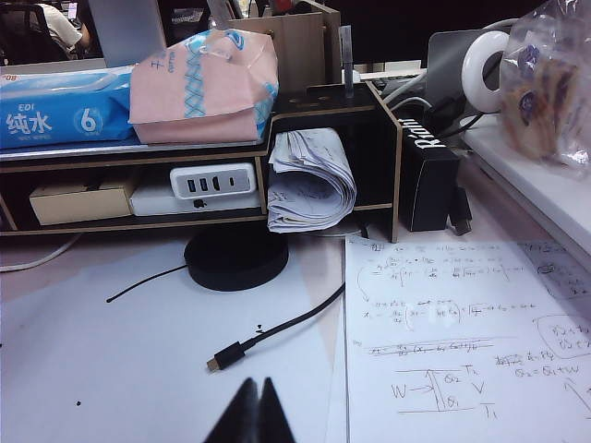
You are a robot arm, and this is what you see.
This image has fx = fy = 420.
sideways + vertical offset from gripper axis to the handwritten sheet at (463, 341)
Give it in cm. right: 12.3 centimeters; down: 15.3 centimeters
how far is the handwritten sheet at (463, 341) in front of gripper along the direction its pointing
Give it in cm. 15.5 centimeters
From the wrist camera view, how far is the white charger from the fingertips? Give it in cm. 31.1 centimeters
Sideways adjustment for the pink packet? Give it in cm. left: 7.7 centimeters
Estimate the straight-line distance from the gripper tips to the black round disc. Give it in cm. 29.2 centimeters
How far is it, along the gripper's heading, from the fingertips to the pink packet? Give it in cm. 29.9 centimeters
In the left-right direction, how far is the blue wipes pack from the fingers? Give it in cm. left: 20.5 centimeters
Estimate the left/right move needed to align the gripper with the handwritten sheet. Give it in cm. right: 12.3 centimeters
